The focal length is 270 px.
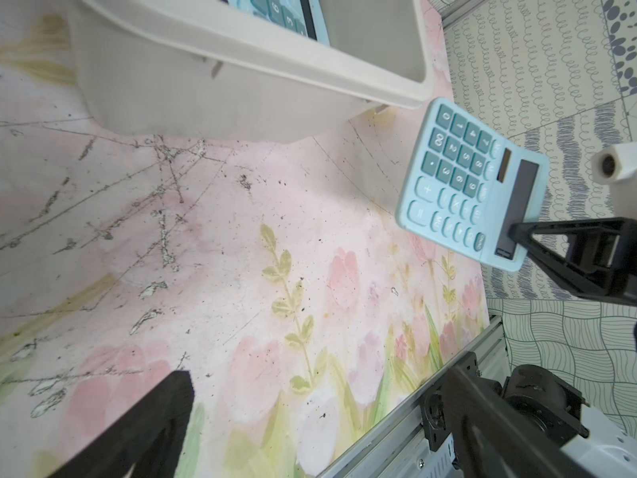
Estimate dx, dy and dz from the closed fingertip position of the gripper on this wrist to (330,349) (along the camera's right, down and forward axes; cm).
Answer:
(1.3, 6.3, 19.5)

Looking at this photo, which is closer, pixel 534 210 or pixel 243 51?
pixel 243 51

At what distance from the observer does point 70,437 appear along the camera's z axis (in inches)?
6.13

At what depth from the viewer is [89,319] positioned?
16.6cm

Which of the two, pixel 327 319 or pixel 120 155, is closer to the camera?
pixel 120 155

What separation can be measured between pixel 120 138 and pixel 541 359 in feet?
2.748

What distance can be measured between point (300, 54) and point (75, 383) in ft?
0.683

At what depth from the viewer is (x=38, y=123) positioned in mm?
160

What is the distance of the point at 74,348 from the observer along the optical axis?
0.160 m

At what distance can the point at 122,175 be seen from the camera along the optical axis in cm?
18.5

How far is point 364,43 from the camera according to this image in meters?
0.220

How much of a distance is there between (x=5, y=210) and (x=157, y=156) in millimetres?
86

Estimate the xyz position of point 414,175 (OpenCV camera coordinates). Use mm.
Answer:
(86, -53, 238)

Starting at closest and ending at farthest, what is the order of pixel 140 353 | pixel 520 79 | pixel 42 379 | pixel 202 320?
pixel 42 379 < pixel 140 353 < pixel 202 320 < pixel 520 79

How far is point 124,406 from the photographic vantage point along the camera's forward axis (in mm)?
173

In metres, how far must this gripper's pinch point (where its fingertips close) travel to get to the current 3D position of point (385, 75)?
0.149

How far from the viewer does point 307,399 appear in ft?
0.869

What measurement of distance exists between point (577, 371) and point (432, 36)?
0.748 metres

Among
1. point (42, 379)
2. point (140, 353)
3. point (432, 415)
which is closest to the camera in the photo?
point (42, 379)

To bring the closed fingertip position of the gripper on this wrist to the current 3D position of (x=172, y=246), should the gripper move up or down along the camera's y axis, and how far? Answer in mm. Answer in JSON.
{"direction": "up", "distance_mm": 43}

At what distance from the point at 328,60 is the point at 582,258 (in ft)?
0.948

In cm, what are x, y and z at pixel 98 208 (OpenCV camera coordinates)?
(-14.3, -1.8, 17.5)

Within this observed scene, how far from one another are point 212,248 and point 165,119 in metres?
0.095

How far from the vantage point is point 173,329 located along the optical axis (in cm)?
19.5

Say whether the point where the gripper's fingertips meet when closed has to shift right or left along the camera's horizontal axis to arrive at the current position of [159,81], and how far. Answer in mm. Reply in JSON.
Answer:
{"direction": "left", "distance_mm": 73}

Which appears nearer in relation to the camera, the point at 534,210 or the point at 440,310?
the point at 534,210

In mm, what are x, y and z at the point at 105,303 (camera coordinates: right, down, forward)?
(-136, 38, 172)
